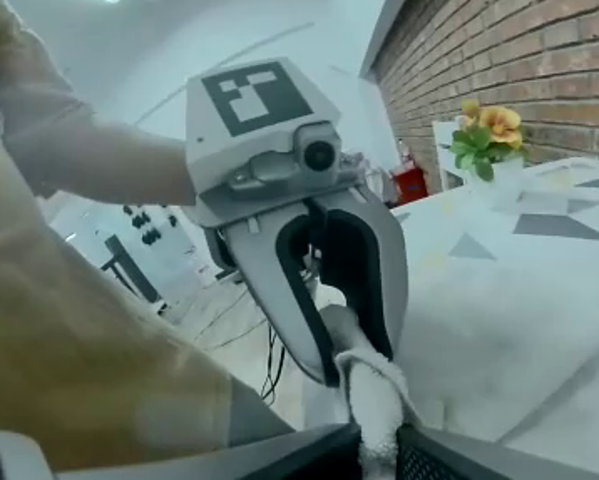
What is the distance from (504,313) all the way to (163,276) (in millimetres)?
3964

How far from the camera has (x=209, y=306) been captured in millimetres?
2750

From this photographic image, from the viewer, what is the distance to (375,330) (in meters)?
0.112

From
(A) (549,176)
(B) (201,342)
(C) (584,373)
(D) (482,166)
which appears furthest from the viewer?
(B) (201,342)

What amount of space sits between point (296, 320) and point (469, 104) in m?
0.340

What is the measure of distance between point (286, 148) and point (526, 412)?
0.673ft

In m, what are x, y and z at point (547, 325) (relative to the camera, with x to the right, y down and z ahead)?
(0.167, 0.051, 0.109)

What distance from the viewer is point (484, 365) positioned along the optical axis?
0.115 m

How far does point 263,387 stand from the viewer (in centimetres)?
123.9

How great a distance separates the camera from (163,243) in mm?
3340

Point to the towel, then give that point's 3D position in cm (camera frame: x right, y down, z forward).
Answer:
(551, 321), at (17.1, 4.9, 10.9)

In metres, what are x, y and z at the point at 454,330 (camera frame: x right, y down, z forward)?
(0.114, 0.065, 0.155)

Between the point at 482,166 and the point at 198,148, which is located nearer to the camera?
the point at 198,148

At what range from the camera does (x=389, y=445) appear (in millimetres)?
78

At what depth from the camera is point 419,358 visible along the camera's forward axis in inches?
5.92

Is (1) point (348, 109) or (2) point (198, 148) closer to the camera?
(2) point (198, 148)

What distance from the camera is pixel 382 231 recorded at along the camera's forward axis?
0.144 meters

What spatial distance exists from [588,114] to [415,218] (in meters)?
0.452
